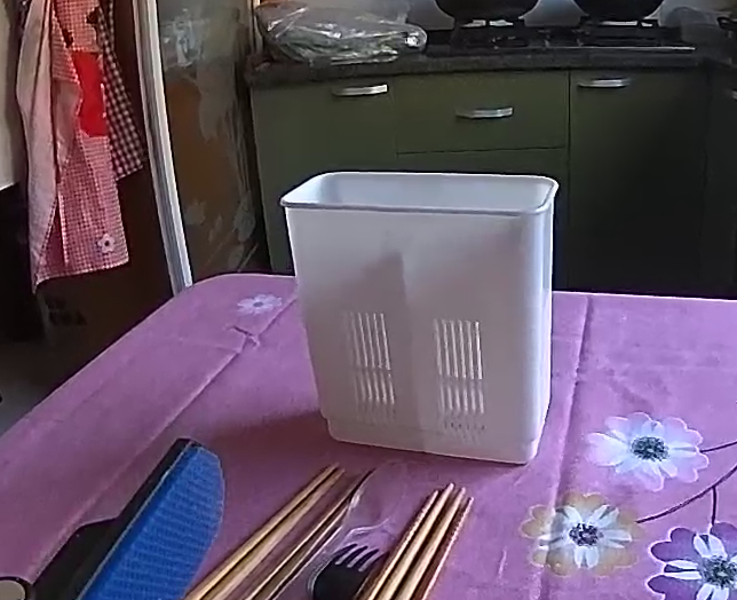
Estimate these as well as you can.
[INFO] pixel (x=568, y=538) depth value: 13.5 in
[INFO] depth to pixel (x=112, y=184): 54.4 in
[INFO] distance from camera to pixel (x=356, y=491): 15.7 in
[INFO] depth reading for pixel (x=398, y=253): 14.4 in
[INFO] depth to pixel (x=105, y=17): 51.0 in
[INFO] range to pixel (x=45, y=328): 89.3 in
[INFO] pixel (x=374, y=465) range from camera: 16.6 in
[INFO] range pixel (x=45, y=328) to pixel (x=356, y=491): 85.8 in
